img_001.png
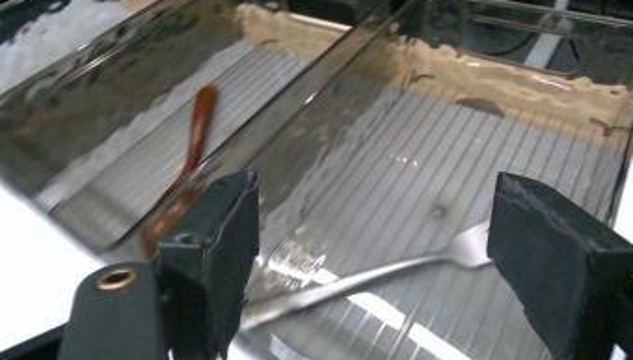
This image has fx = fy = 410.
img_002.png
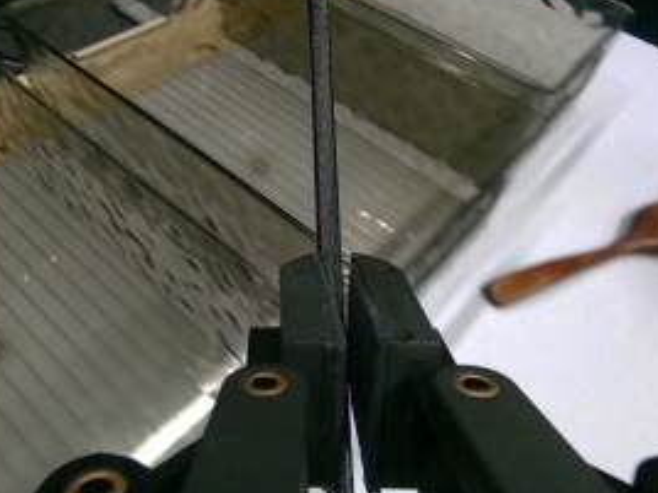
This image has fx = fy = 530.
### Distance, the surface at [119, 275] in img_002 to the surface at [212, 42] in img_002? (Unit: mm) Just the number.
223

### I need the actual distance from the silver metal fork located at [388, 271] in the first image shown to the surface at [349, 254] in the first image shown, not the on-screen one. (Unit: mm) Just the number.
26

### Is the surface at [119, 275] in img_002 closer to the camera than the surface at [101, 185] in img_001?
yes

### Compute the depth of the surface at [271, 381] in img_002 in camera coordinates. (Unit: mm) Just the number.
73

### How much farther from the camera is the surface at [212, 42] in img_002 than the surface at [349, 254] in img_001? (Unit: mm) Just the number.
164

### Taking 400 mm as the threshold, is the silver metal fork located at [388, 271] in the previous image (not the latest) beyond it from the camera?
no

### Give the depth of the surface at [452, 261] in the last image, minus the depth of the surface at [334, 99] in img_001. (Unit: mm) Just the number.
67

